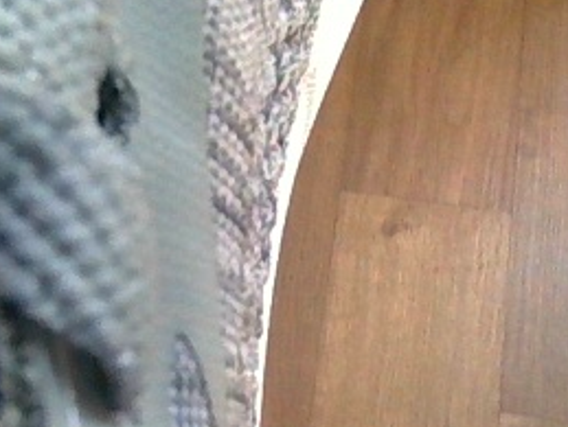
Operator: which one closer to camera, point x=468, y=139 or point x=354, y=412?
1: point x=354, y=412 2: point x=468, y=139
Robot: 1
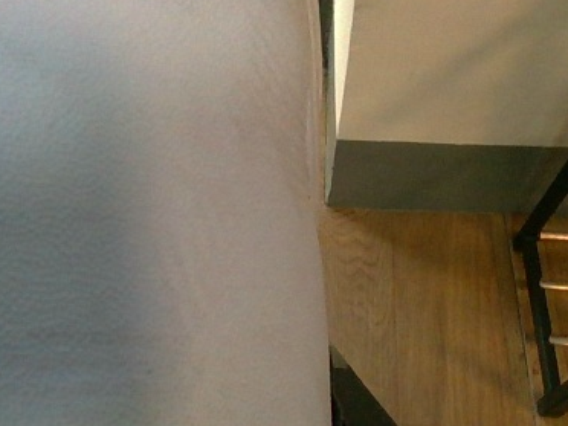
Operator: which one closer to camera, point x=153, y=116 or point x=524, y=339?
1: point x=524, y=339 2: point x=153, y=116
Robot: 2
